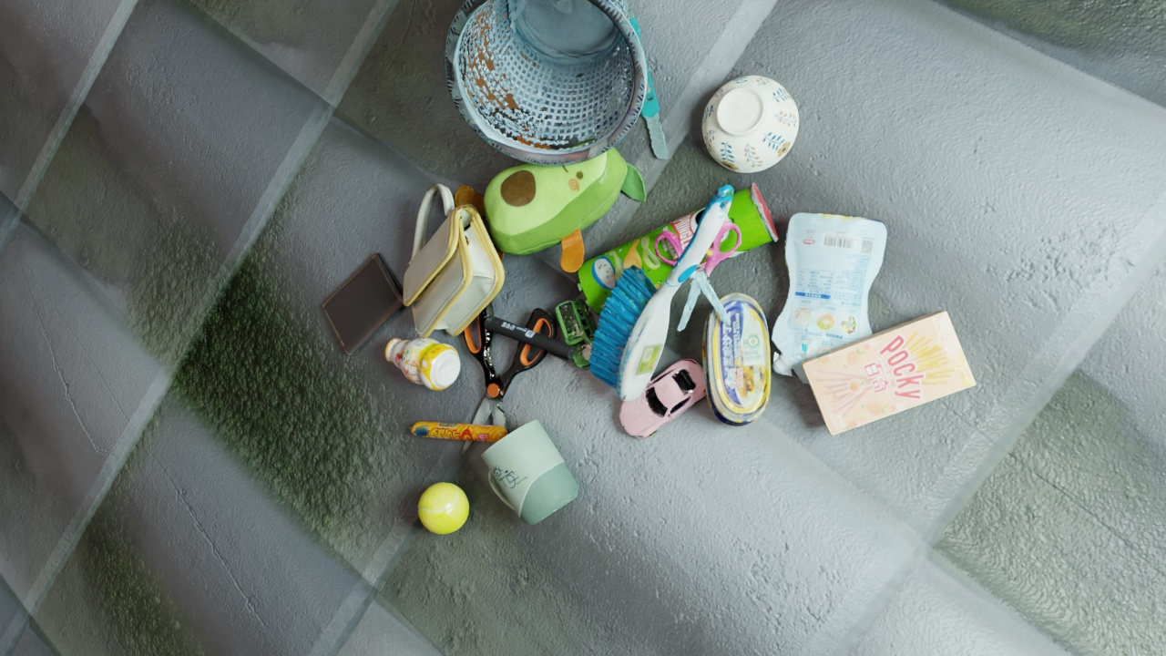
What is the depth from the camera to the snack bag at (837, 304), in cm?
92.7
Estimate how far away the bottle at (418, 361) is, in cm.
111.7
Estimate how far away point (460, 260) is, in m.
1.053
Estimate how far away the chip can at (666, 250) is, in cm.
98.8
